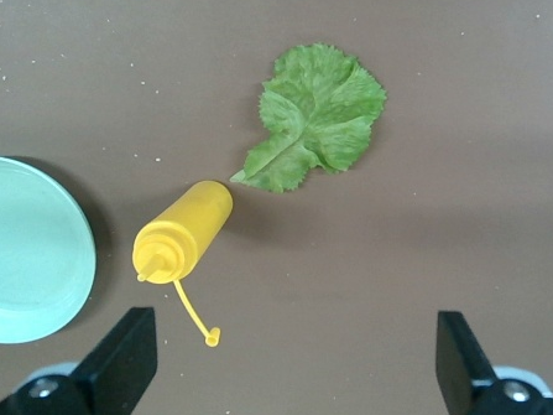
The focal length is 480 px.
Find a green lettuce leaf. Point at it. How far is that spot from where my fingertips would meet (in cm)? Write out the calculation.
Where the fingertips would meet: pixel (300, 321), depth ~ 16.4 cm
Green lettuce leaf: pixel (322, 102), depth ~ 46.2 cm
Ahead = object depth - fingertip depth = 46.2 - 16.4 = 29.8 cm
Right of the fingertips ~ 0.1 cm
Down from the fingertips ~ -10.3 cm
Straight-line distance = sqrt(ahead**2 + right**2 + down**2) = sqrt(29.8**2 + 0.1**2 + (-10.3)**2) = 31.5 cm
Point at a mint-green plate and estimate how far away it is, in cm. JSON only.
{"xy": [14, 249], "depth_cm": 49.7}
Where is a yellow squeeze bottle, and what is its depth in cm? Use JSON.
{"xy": [171, 244], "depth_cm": 34.0}
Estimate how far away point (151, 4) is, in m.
0.455
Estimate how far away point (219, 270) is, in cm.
50.3
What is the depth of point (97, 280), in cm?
50.7
